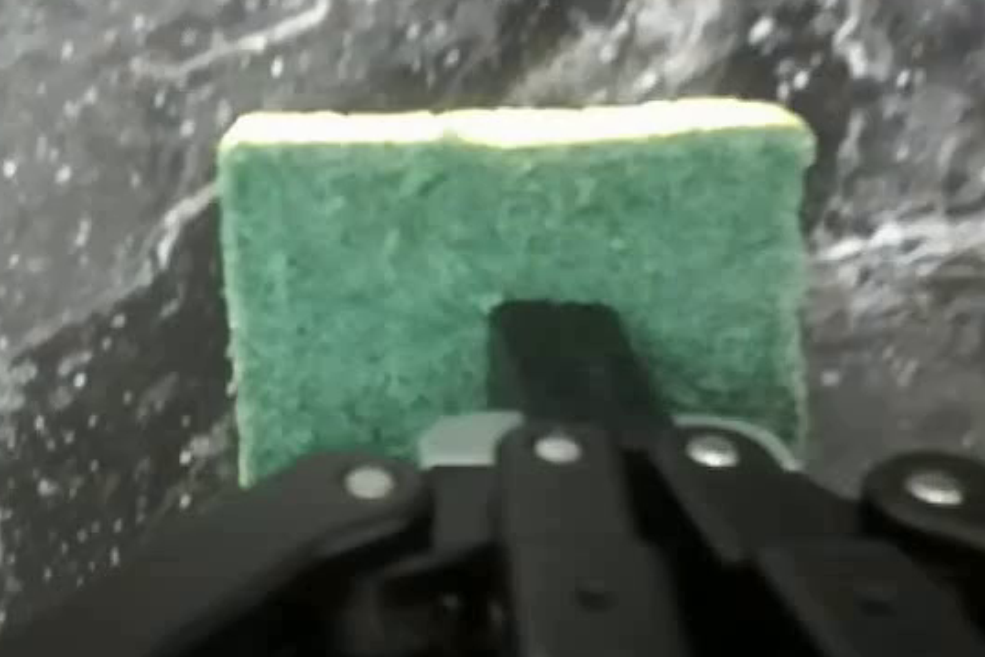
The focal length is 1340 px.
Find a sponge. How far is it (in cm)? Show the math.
Position in the image: (365, 282)
Edges: (223, 299), (805, 273)
Span in the image = sqrt((805 - 223)^2 + (299 - 273)^2) = 583 px
Actual span ≈ 7.0 cm
Distance = focal length * actual span / span in the image = 1340 * 7.0 / 583 = 16.1 cm
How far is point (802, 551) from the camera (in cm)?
10.4
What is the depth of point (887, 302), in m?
0.176
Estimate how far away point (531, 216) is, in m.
0.160
